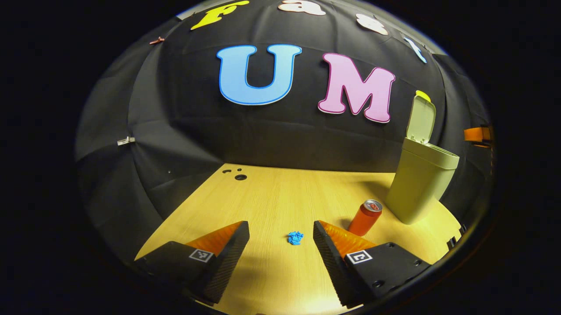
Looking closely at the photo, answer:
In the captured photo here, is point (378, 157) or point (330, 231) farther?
point (378, 157)

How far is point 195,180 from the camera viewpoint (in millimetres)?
651

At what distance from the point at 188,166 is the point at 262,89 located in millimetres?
548

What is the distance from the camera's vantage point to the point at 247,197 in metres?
0.456

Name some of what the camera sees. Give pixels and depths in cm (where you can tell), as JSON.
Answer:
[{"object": "pop can", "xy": [365, 217], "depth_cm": 26.5}, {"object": "wooden desktop", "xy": [271, 197], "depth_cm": 47.3}, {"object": "garbage bin", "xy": [419, 184]}, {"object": "crumpled paper", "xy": [296, 237], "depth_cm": 28.8}]

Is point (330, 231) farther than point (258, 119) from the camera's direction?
No

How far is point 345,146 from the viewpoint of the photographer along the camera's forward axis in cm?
58.8

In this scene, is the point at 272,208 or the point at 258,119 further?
the point at 258,119

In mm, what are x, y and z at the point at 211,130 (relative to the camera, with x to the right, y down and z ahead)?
(-312, -163, 569)

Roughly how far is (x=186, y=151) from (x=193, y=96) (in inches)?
12.09

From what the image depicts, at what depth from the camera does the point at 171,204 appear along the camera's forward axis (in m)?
0.551

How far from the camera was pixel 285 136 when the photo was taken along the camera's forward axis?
58.7 cm

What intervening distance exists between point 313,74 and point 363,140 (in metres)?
0.396

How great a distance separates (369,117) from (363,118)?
2.9 cm

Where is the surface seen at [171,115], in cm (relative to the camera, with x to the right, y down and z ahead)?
(-52.7, -25.7, 49.5)

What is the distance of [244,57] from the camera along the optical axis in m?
0.394

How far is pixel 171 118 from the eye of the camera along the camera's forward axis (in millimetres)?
502

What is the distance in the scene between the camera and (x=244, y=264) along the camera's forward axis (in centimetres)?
21.4
